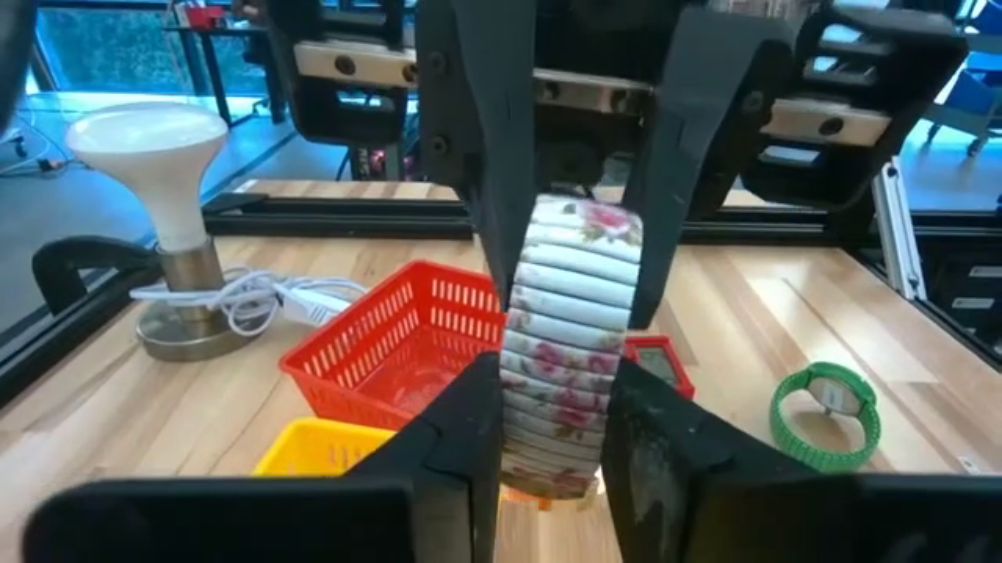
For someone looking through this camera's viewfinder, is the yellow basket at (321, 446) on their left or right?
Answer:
Left.
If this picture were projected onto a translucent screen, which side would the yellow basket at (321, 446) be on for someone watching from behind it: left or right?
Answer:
Right.
